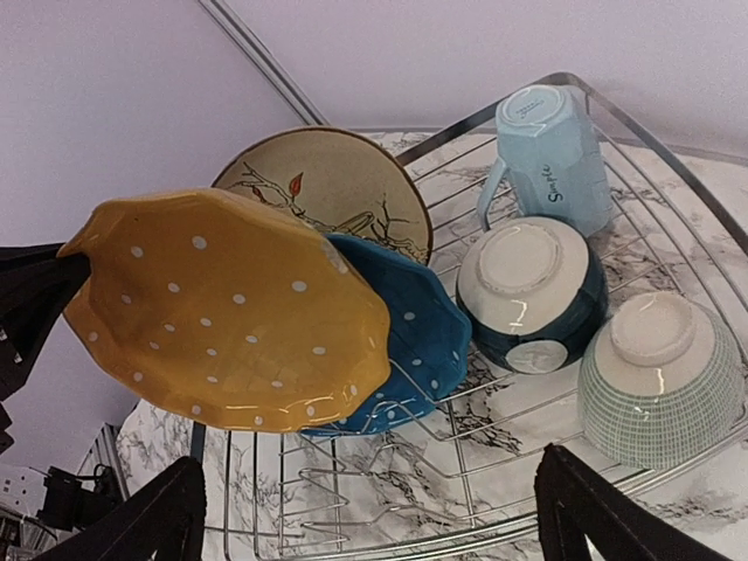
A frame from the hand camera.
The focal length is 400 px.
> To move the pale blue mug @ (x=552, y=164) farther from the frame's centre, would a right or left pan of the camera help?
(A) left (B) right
A
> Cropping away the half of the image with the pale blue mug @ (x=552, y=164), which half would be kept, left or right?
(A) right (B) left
B
